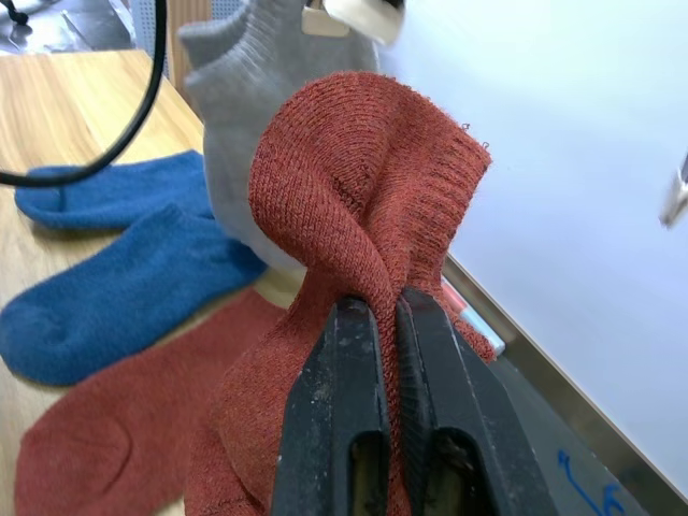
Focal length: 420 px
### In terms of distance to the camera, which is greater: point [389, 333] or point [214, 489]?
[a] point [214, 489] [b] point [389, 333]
[a] point [214, 489]

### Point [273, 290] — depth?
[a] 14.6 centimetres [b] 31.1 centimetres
[b] 31.1 centimetres

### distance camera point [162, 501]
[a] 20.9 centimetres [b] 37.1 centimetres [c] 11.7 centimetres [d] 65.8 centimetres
[a] 20.9 centimetres

